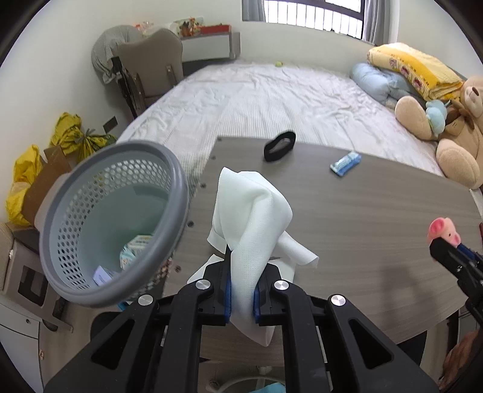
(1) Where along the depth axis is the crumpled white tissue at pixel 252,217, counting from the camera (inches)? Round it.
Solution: 4 in
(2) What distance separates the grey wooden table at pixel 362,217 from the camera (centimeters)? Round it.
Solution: 20 cm
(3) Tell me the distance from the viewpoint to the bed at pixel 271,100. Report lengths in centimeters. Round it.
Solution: 62 cm
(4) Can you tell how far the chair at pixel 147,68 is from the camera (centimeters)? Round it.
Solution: 85 cm
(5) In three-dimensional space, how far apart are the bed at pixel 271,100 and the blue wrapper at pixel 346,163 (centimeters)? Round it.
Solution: 49 cm
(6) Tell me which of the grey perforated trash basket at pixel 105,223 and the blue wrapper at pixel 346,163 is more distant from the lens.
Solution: the grey perforated trash basket
